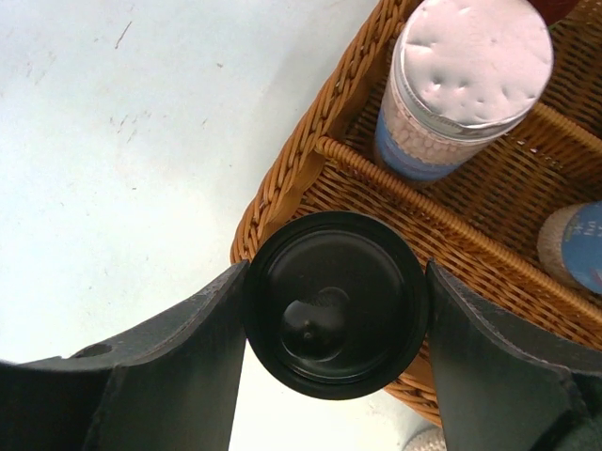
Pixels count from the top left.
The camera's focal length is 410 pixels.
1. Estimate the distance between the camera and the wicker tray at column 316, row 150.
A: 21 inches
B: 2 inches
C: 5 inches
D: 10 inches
D: 10 inches
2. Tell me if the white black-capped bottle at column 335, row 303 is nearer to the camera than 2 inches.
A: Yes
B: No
B: No
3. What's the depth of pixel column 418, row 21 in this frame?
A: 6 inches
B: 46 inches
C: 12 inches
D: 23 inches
A: 6 inches
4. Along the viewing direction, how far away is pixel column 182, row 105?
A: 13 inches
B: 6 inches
A: 13 inches
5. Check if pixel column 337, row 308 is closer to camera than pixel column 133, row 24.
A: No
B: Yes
B: Yes
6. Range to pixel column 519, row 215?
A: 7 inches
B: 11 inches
B: 11 inches
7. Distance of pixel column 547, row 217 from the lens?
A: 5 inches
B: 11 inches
B: 11 inches
